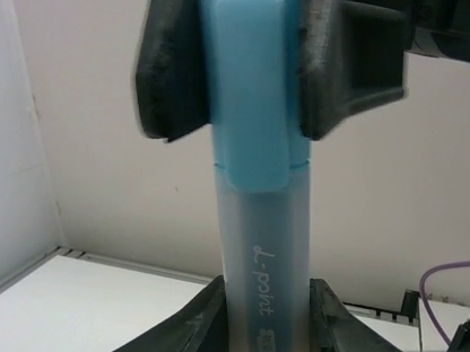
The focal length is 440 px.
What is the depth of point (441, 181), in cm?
73.2
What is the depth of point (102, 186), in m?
0.852
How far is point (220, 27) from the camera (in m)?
0.084
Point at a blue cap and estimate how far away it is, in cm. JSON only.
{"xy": [250, 9], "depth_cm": 8.2}
